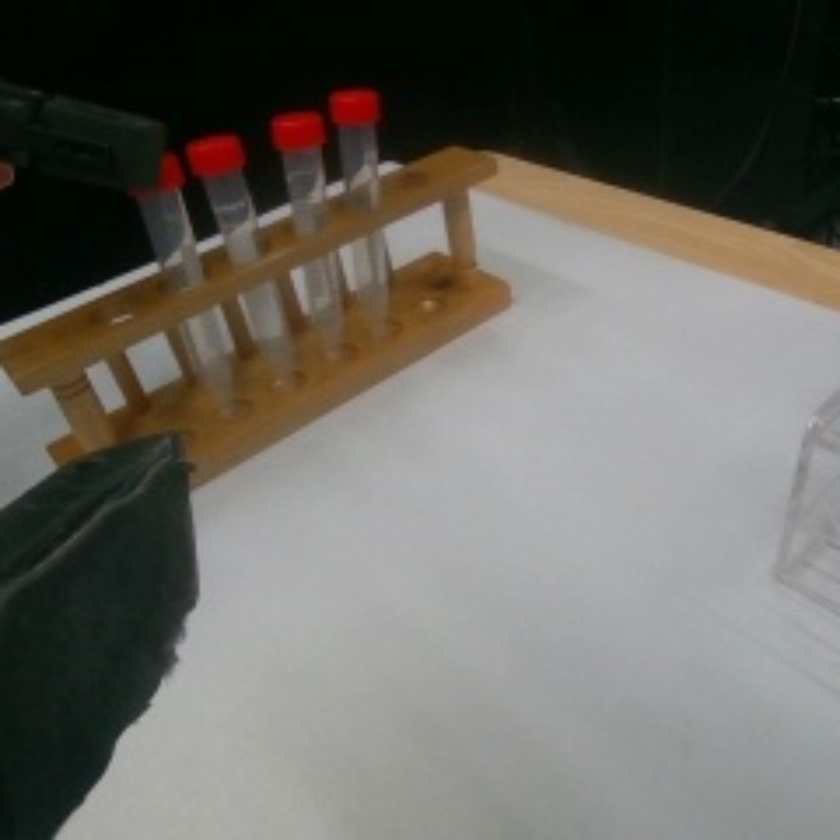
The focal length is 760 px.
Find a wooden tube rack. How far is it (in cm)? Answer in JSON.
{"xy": [446, 295], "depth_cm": 42.1}
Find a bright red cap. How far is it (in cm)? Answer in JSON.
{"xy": [215, 152], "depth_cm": 30.1}
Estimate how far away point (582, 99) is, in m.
1.547
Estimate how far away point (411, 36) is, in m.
1.411
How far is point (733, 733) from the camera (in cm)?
22.9
